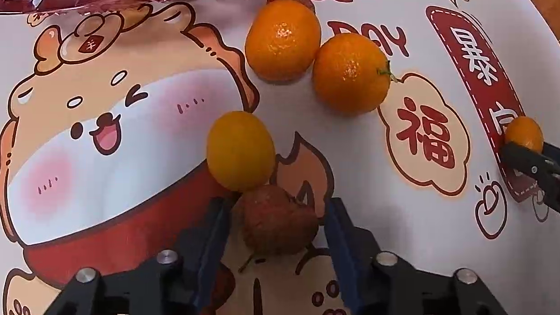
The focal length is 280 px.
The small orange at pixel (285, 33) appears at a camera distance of 129 millimetres.
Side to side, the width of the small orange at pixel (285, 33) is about 36 millimetres.
